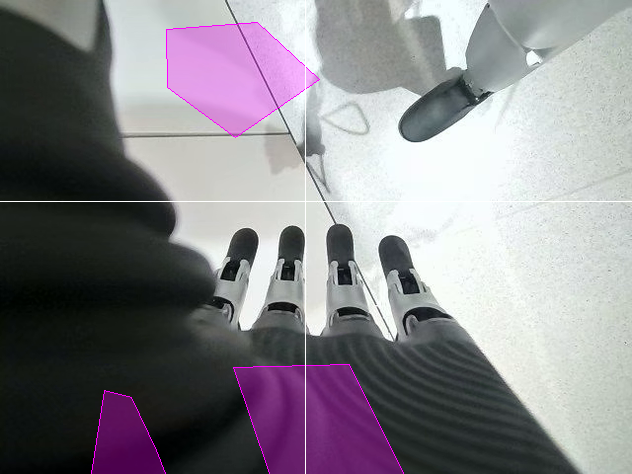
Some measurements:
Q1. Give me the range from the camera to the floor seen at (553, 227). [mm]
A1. about 489 millimetres

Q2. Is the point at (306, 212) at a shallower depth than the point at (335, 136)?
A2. yes

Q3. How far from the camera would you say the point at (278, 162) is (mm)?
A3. about 404 millimetres

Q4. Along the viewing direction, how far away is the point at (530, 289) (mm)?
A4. about 528 millimetres

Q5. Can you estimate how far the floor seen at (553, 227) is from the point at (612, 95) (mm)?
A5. about 208 millimetres

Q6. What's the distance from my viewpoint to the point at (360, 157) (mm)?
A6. about 531 millimetres

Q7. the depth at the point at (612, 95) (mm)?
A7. about 415 millimetres

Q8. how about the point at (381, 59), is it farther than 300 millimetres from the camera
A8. yes

